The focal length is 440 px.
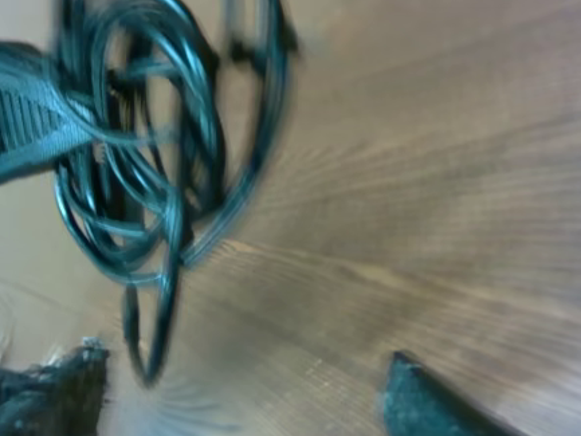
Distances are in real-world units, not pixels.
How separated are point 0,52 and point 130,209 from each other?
0.09 meters

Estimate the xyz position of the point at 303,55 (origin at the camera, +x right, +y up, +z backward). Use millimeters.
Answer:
(19, 240, -645)

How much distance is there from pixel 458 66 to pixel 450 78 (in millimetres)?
12

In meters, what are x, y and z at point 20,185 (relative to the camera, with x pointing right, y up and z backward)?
(-0.542, 0.065, -0.827)

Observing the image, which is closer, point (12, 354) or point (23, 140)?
point (23, 140)

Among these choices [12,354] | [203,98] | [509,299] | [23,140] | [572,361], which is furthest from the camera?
[12,354]

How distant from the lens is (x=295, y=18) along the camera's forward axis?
27.34 inches

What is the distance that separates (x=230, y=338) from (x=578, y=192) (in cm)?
32.4

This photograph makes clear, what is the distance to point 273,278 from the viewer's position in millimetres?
442

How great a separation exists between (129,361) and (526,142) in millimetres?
552

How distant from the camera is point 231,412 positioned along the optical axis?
0.39 metres

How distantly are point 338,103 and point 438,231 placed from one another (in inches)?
9.36

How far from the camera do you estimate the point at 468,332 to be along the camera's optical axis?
0.889 feet

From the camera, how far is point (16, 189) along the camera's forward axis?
0.82 m

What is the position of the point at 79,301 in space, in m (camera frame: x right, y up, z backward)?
(-0.450, -0.178, -0.896)

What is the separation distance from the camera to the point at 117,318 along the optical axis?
2.352 ft

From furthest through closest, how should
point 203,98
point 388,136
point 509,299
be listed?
point 388,136 → point 509,299 → point 203,98

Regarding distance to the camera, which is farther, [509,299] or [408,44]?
[408,44]

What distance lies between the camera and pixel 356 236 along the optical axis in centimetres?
38.2

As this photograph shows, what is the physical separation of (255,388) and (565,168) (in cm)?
28.8

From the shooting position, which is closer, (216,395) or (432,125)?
(432,125)

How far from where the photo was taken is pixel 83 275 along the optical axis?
2.961 feet

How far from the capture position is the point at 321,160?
478 mm
